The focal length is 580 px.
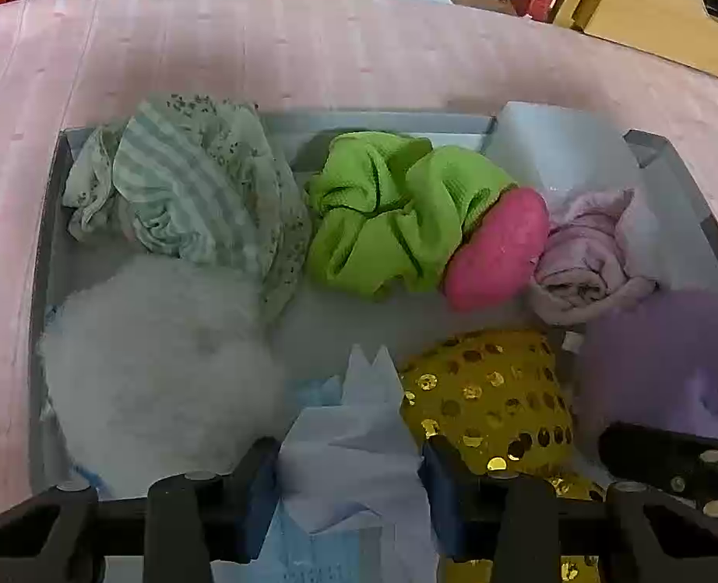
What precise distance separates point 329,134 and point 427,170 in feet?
0.219

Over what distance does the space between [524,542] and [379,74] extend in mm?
273

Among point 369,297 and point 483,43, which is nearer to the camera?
point 369,297

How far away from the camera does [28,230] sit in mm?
209

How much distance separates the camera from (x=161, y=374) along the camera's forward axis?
6.00 inches

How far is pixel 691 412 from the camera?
0.576 feet

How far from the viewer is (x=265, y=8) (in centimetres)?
31.6

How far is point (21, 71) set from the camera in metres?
0.250

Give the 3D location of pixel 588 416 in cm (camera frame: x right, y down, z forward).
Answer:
(8.0, 4.3, 18.9)

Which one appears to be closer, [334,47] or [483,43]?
[334,47]

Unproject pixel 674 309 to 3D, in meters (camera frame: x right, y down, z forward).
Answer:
(0.111, 0.006, 0.184)

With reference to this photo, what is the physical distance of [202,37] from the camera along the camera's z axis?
291mm

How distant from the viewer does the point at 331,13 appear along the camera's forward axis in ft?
1.065

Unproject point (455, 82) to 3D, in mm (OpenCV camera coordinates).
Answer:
(54, -118, 310)

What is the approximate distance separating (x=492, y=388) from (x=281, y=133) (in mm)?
130

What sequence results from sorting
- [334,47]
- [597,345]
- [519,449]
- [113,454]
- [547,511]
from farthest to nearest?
[334,47] > [597,345] > [519,449] > [113,454] > [547,511]

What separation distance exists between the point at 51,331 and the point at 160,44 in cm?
19.3

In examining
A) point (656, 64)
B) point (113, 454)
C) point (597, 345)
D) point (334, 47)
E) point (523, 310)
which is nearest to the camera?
point (113, 454)

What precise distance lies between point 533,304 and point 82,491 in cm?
16.9

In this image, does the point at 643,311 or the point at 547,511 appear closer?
the point at 547,511

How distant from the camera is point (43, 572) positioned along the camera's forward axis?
6.1 cm

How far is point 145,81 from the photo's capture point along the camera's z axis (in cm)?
26.4
